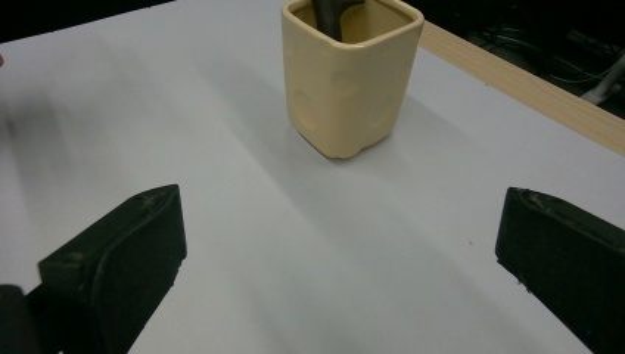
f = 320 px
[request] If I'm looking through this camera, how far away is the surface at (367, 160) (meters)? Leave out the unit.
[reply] 0.283
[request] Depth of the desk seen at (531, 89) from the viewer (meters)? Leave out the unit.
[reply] 0.384
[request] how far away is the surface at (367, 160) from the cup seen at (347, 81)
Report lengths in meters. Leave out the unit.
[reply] 0.090
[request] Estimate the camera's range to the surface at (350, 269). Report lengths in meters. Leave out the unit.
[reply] 0.221
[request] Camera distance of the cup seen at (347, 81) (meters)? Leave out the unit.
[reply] 0.211
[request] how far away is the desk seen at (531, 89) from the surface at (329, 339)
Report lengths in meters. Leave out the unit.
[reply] 0.378
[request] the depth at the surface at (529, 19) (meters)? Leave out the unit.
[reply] 1.480
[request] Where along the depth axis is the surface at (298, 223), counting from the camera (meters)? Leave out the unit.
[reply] 0.243
